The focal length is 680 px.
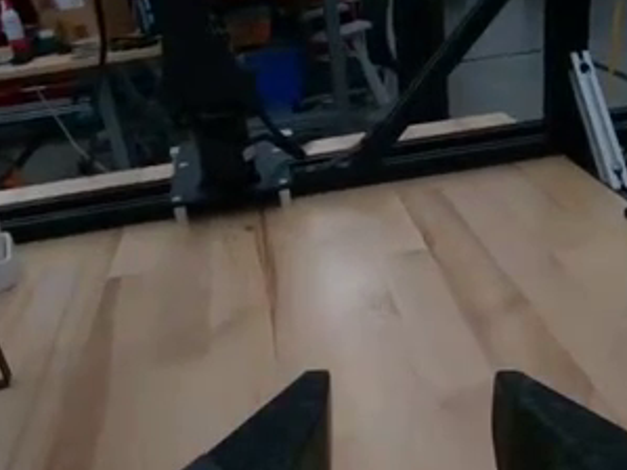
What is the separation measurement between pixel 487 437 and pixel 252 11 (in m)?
2.984

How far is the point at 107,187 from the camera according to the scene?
775 mm

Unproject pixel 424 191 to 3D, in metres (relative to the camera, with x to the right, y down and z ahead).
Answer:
(0.115, -0.043, 0.696)

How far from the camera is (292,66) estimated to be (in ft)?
10.110

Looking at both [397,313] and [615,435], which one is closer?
[615,435]

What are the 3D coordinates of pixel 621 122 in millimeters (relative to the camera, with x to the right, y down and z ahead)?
(339, -123, 733)

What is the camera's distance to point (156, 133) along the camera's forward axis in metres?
3.439

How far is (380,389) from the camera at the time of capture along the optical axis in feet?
1.360

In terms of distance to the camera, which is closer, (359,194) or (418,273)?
(418,273)

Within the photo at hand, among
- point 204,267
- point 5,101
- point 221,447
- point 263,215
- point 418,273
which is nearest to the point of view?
point 221,447

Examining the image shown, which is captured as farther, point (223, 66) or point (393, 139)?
point (393, 139)

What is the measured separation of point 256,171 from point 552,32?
1.104 ft

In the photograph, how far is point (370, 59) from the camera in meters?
2.814

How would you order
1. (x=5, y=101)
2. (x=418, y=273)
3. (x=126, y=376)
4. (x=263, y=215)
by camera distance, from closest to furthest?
(x=126, y=376)
(x=418, y=273)
(x=263, y=215)
(x=5, y=101)

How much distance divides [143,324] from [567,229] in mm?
360

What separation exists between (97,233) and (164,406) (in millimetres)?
323

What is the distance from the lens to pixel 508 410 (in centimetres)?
9.3

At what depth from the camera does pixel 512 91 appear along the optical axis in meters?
3.249

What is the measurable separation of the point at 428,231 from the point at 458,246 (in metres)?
0.041

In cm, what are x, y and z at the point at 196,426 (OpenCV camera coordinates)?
(-7.0, 11.6, 40.7)

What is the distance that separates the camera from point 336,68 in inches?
110.15

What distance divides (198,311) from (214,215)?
19.1cm

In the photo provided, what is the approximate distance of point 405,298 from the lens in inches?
19.99
